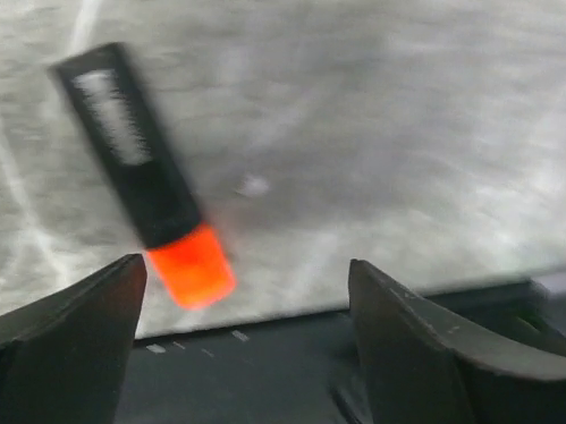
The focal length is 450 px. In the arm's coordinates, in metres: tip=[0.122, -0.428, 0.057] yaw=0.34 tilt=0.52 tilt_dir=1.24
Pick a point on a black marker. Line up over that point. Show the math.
Black marker: at (101, 85)
Spot straight below the gripper: (214, 209)
Gap right in the image ≈ -0.037 m
Gap up in the image ≈ 0.057 m
Image right, in the arm's axes = (cos(yaw), sin(yaw)) = (cos(0.34), sin(0.34)) = (0.943, 0.333)
Image up, in the arm's axes = (-sin(yaw), cos(yaw)) = (-0.333, 0.943)
Move = gap right * image right + gap up * image up = -0.037 * (0.943, 0.333) + 0.057 * (-0.333, 0.943) = (-0.054, 0.041) m
Goal = tip + move = (0.122, -0.428) + (-0.054, 0.041) = (0.068, -0.387) m
Length of the move = sqrt((-0.054)^2 + 0.041^2) = 0.068 m
Lined up already (within 0.02 m)? 0.068 >= 0.02, so no
